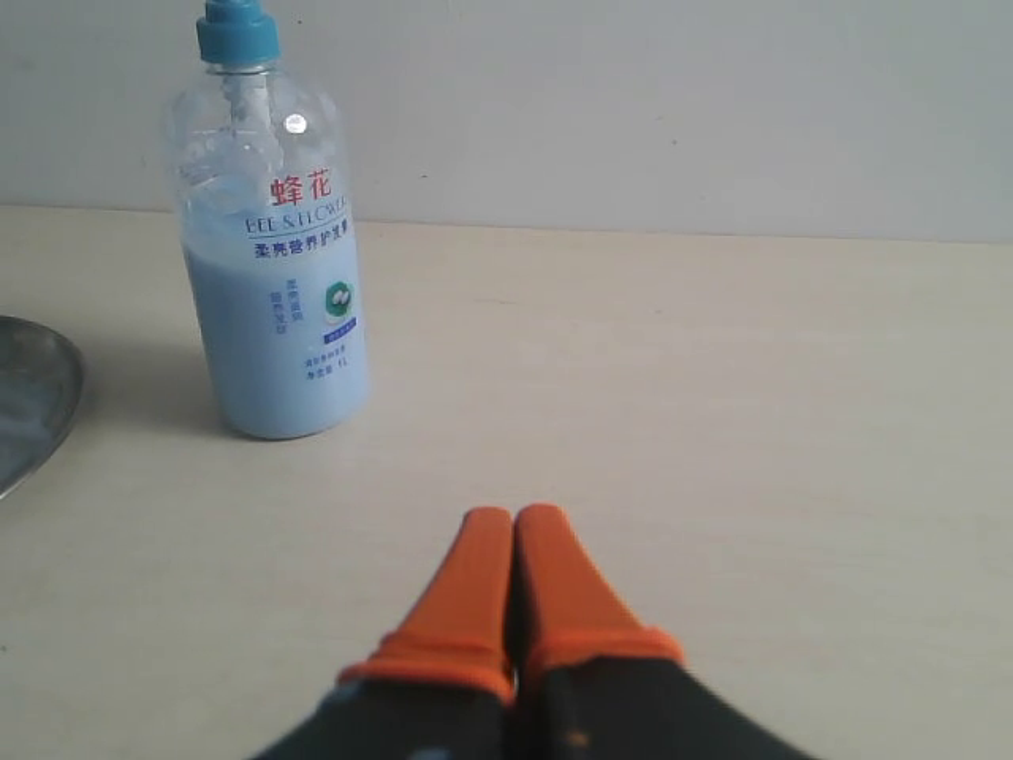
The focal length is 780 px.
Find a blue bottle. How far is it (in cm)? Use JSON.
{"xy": [273, 269], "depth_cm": 37.3}
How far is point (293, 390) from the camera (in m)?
0.41
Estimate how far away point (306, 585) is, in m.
0.34
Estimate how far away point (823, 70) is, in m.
0.60
